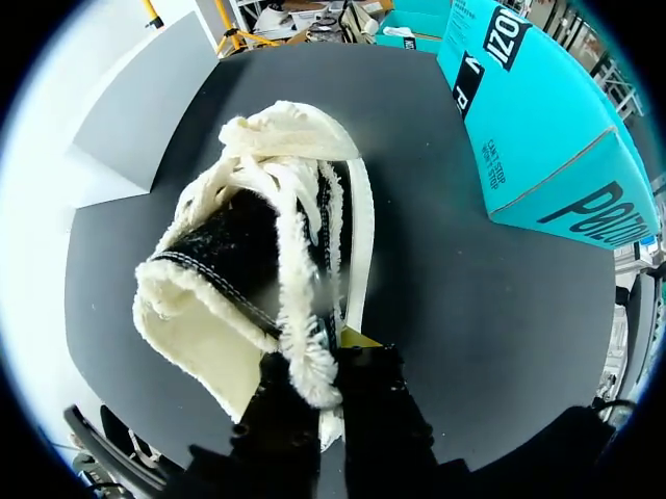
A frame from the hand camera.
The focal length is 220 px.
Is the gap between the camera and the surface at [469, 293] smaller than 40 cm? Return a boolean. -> True
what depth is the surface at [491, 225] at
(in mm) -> 166 mm
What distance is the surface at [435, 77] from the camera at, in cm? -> 21.0 cm
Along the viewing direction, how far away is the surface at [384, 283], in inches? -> 6.4 in
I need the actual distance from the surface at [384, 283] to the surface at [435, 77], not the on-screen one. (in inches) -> 11.3 in
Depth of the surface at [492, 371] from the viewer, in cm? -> 13.9 cm
